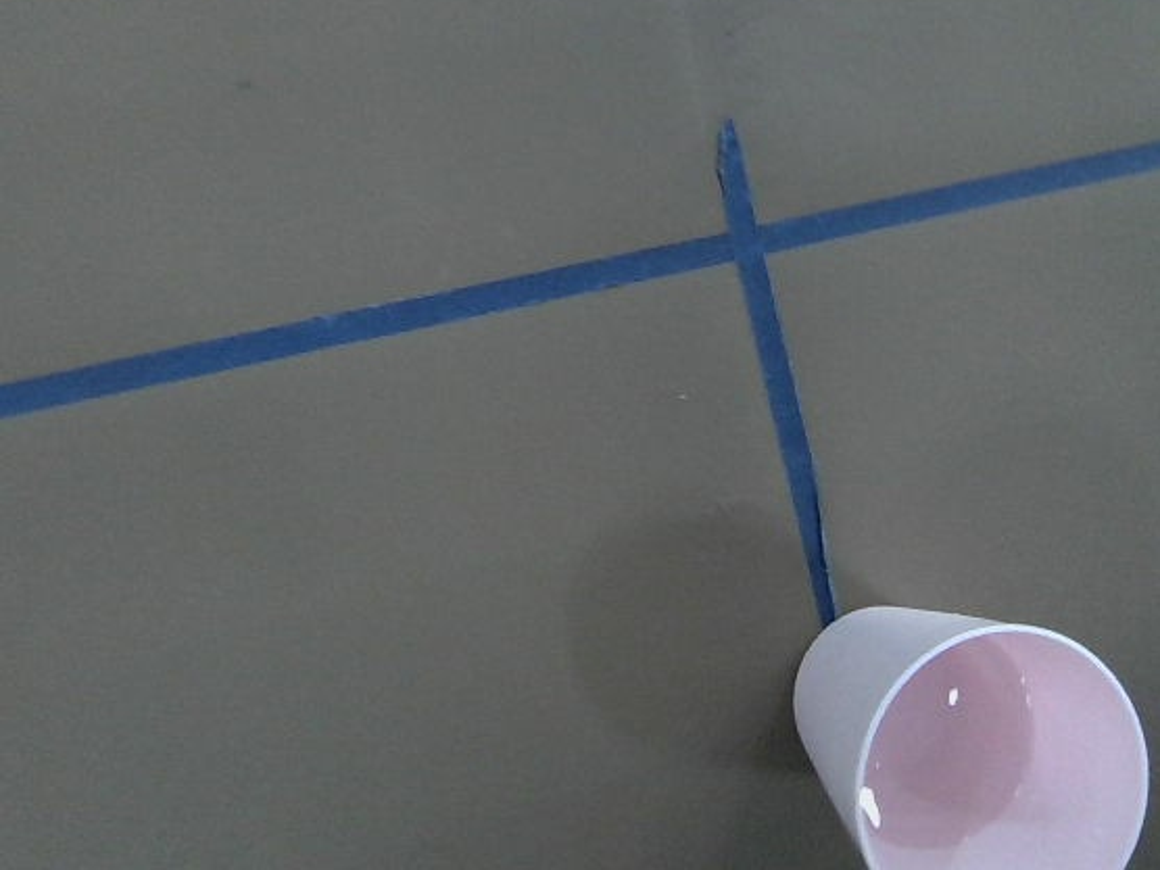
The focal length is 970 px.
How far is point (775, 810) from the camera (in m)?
0.311
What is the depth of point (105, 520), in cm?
28.2
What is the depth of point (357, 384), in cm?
29.7
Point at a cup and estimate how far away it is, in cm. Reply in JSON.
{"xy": [975, 743], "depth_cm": 30.4}
